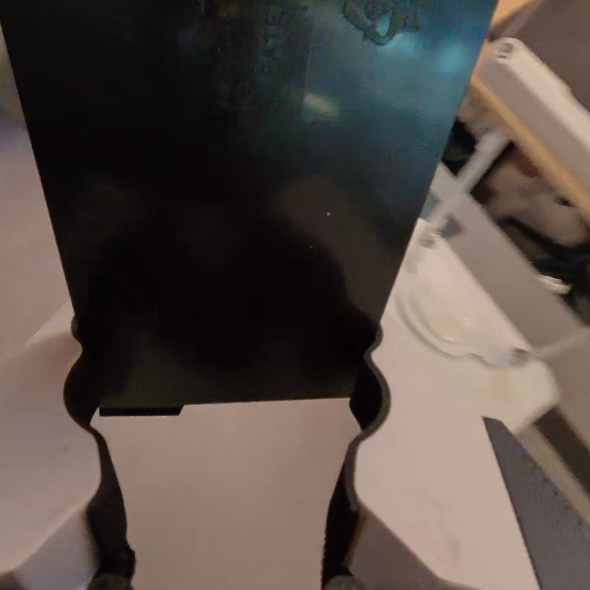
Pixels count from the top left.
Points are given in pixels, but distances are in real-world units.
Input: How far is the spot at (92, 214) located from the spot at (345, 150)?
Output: approximately 1.9 in
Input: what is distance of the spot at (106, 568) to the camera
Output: approximately 7.6 in
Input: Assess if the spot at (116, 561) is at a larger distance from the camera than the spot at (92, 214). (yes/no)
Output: yes
